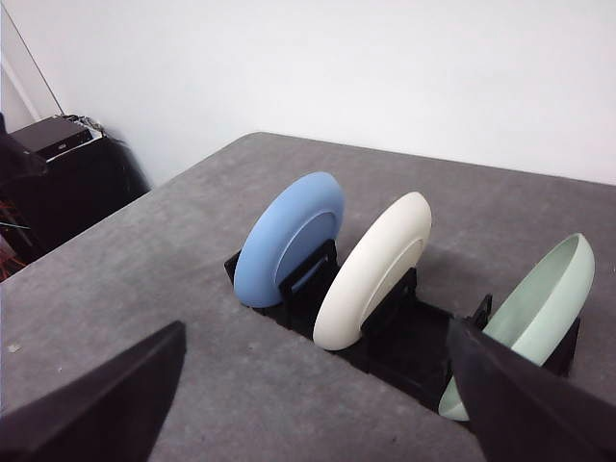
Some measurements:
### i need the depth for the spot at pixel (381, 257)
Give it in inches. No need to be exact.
about 16 in

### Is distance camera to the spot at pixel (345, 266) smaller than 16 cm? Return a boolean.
false

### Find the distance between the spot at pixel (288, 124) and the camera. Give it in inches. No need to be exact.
about 42 in

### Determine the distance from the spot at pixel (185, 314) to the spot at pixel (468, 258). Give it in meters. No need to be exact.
about 0.42 m

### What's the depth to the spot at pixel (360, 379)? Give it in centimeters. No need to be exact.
about 49 cm

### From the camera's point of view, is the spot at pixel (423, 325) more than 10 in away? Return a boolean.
true

